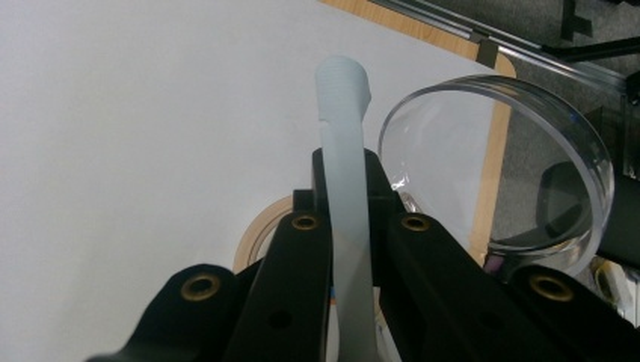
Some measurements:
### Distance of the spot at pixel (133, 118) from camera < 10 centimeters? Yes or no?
no

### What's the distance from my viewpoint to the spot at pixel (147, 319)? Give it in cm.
about 5.4 centimeters

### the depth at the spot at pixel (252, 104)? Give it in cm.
about 26.9 centimeters

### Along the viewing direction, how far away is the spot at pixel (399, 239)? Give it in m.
about 0.073 meters

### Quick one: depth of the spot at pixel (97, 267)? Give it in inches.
about 8.8 inches

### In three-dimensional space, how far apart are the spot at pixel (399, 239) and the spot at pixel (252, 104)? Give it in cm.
about 22.3 centimeters

